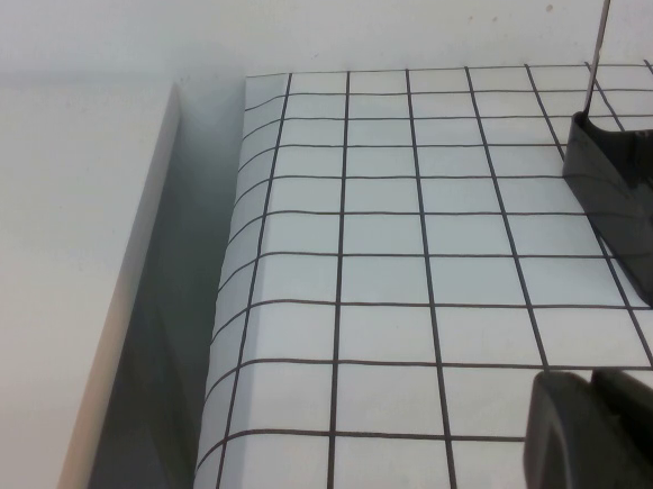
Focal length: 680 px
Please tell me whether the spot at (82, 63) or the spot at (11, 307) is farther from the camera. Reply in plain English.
The spot at (82, 63) is further.
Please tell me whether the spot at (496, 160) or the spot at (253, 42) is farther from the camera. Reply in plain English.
The spot at (253, 42) is further.
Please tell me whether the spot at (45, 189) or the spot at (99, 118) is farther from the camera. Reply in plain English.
The spot at (99, 118) is further.
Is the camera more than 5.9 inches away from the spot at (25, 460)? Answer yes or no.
yes
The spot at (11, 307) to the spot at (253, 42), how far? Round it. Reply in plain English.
Estimated: 11 inches.
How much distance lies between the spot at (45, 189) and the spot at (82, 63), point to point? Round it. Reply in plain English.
Around 6 inches, point to point.
